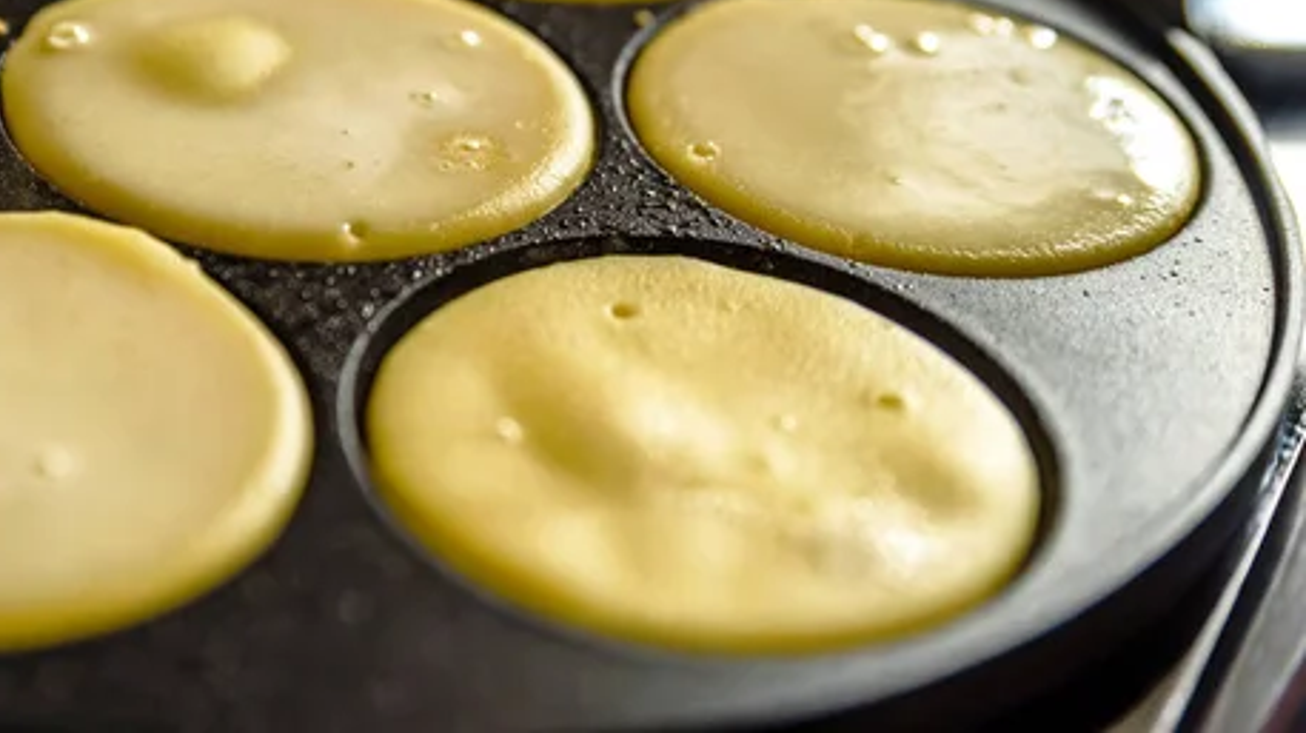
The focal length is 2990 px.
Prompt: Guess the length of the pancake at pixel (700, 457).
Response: 7.4 cm

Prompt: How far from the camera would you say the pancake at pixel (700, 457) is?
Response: 32.7 cm

